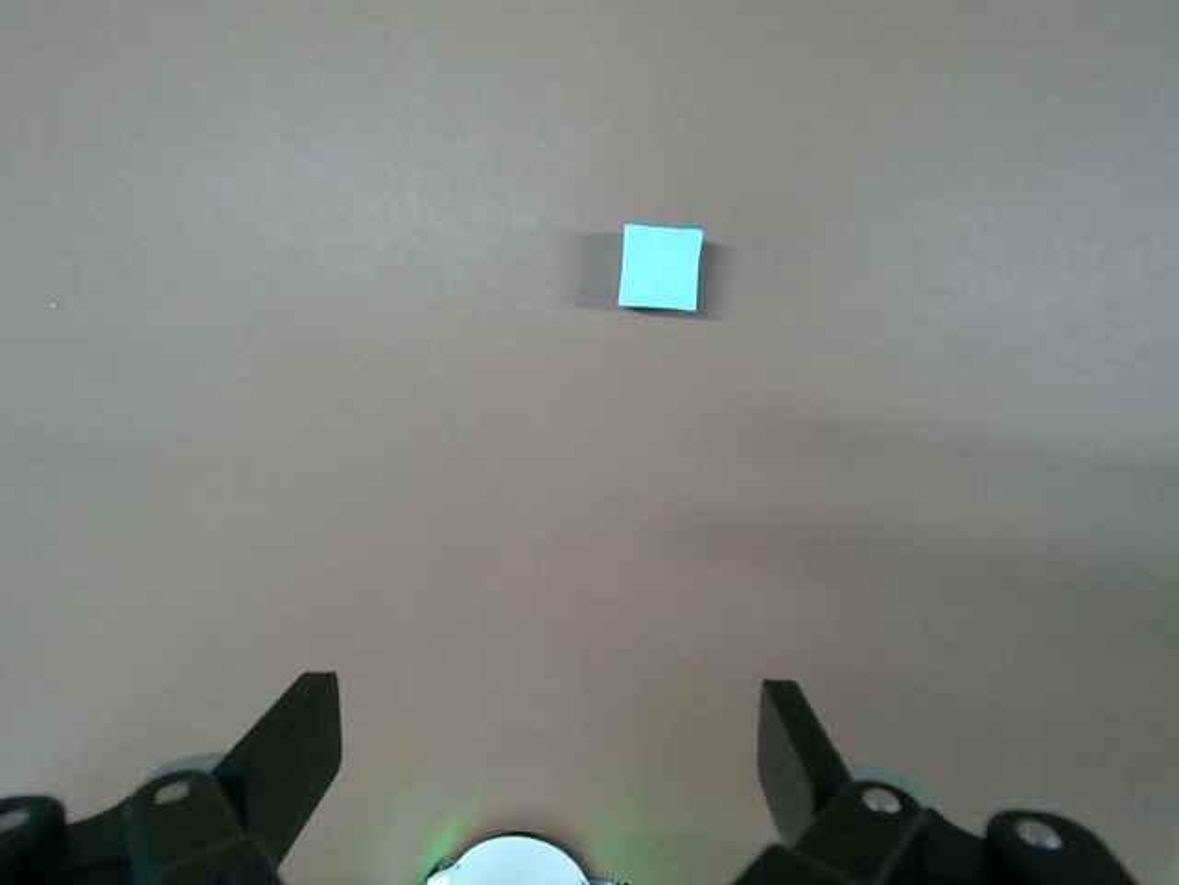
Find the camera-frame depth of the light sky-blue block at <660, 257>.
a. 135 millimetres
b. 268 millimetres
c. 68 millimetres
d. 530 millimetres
d

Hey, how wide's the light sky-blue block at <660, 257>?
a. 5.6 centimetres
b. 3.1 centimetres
a

